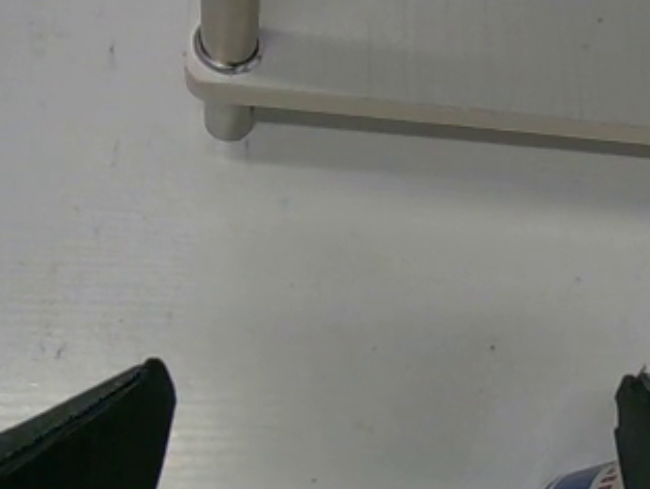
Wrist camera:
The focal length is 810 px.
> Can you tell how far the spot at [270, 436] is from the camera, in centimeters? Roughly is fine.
About 38 centimeters.
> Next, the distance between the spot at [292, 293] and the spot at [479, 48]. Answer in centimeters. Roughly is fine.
About 15 centimeters.
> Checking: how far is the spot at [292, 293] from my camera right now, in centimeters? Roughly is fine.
About 40 centimeters.
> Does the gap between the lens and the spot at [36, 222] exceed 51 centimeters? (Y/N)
N.
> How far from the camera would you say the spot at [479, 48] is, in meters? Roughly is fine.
About 0.39 meters.
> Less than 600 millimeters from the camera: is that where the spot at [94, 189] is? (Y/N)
Y.
